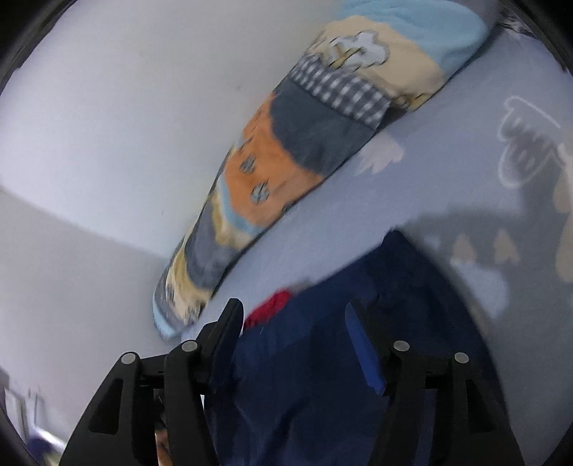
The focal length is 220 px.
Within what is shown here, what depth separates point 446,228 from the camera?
0.413 ft

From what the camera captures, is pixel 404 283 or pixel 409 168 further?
pixel 409 168

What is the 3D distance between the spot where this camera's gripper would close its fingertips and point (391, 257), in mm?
80

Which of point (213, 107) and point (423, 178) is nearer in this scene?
point (423, 178)

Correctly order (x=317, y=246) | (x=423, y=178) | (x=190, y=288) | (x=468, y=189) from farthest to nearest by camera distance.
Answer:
1. (x=190, y=288)
2. (x=317, y=246)
3. (x=423, y=178)
4. (x=468, y=189)

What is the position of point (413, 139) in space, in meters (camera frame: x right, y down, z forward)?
(0.117, -0.102, 0.168)

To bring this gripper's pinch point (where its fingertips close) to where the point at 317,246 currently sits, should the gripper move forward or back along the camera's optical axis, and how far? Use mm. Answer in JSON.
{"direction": "forward", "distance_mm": 116}

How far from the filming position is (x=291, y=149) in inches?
13.35

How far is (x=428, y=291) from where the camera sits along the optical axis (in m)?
0.118

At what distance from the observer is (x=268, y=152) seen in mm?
341

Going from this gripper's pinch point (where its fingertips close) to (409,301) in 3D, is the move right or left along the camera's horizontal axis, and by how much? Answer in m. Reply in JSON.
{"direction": "right", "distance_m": 0.075}

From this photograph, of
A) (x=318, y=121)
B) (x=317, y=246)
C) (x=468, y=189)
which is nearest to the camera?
(x=468, y=189)

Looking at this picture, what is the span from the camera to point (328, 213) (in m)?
0.247

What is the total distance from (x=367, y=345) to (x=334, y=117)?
32.1cm

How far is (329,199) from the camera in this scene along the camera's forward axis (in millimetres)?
254

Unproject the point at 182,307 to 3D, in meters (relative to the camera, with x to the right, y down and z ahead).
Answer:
(-0.387, 0.219, 0.698)

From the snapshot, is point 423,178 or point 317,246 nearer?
point 423,178

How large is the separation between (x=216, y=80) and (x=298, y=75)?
61.5 centimetres

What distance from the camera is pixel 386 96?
0.685 feet

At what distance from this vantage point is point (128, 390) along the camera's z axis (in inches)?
1.66

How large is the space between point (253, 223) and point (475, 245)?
37.5cm

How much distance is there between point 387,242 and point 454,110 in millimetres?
146

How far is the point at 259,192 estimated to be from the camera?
398 millimetres

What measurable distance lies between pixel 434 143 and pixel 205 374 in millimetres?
221

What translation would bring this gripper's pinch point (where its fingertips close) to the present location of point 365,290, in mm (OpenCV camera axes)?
(55, -4, 26)

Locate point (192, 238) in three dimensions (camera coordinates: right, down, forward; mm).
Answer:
(-233, -20, 487)

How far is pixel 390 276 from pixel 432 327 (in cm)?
4.8
